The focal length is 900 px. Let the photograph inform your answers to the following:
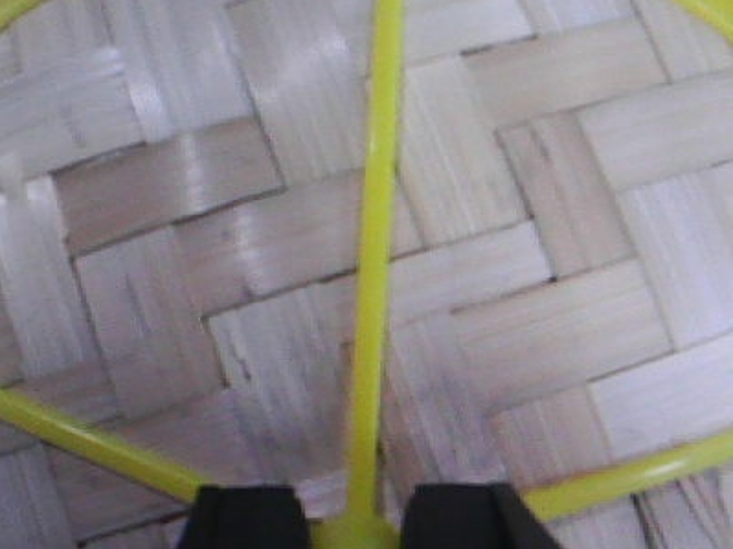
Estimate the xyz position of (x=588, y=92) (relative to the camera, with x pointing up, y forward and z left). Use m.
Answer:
(0.030, 0.151, -0.036)

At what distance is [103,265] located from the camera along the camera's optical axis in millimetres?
135

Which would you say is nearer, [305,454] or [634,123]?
[305,454]

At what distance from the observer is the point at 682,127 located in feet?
0.50

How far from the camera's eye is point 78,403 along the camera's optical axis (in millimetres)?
130

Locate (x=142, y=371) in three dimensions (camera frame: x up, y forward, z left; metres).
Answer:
(-0.014, 0.131, 0.033)

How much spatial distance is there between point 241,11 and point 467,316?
0.06 meters

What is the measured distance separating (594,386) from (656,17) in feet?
0.22

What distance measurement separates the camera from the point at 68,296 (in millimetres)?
134

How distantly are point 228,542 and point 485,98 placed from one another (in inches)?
3.33

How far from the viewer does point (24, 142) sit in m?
0.14

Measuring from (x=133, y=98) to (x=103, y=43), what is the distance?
1.2 cm

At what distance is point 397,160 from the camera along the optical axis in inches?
5.60

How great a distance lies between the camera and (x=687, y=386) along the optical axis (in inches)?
5.41

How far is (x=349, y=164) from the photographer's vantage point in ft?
0.46

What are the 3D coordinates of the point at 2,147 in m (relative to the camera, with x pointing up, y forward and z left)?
(0.020, 0.140, 0.056)

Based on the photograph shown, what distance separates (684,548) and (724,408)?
22 millimetres

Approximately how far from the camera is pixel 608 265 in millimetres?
142

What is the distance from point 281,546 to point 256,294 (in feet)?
0.16
